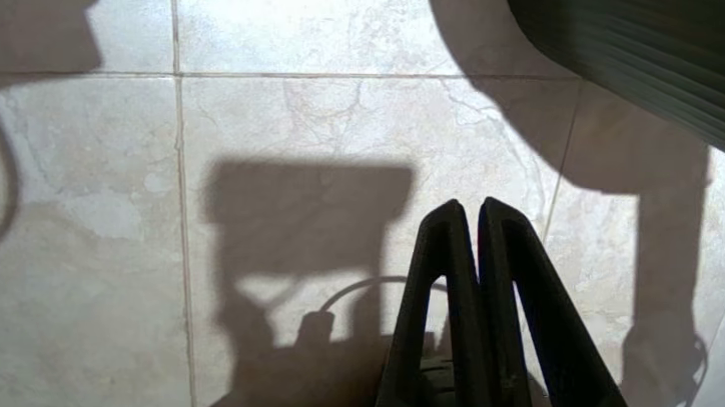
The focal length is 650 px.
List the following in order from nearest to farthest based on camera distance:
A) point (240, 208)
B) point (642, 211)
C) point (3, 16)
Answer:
point (3, 16) → point (240, 208) → point (642, 211)

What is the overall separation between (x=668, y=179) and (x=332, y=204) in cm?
31.7

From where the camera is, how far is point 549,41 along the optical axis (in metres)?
0.425

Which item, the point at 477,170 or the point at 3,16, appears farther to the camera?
the point at 477,170

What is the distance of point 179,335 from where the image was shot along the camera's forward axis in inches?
18.34

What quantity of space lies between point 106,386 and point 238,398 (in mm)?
97

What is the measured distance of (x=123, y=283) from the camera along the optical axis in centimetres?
43.5

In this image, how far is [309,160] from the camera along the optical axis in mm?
442

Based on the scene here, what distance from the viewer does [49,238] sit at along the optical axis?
40.7 centimetres

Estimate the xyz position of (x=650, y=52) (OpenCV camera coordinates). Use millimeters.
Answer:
(146, -76, 324)

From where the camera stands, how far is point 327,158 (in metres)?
0.446

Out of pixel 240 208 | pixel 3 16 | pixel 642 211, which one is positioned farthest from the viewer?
pixel 642 211

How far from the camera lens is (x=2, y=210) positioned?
15.42 inches

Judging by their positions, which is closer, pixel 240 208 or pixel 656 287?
pixel 240 208

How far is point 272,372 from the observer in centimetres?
50.8

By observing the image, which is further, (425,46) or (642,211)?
(642,211)

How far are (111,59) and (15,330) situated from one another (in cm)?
18.6

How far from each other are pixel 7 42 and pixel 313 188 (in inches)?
7.53

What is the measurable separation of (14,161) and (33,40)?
0.069m

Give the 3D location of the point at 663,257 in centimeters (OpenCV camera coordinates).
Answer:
(29.7, 5.3, 61.8)

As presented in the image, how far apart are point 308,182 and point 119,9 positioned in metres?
0.153

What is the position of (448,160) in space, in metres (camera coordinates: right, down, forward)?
(0.064, -0.031, 0.479)

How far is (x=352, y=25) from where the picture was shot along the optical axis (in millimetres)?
413
